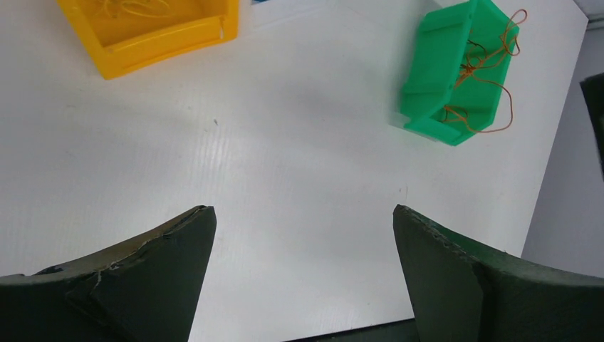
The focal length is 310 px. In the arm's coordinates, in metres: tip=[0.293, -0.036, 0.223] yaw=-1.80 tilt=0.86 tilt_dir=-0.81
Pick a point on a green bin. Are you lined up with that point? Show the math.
Green bin: pixel (427, 65)
Where the gripper would land if lowered vertically: (200, 161)
Offset right in the picture ~ 0.295 m
Offset up in the picture ~ 0.114 m
Picture right, in the arm's axes = (cos(yaw), sin(yaw)) = (cos(-1.80), sin(-1.80)) = (-0.227, -0.974)
Picture up, in the arm's axes = (-sin(yaw), cos(yaw)) = (0.974, -0.227)
Move = offset right * picture right + offset up * picture up = 0.295 * (-0.227, -0.974) + 0.114 * (0.974, -0.227) = (0.044, -0.313) m
Target = tip + move = (0.293, -0.036) + (0.044, -0.313) = (0.337, -0.349) m
Length of the move = sqrt(0.044**2 + (-0.313)**2) = 0.316 m
Lined up (within 0.02 m)? 0.316 >= 0.02, so no
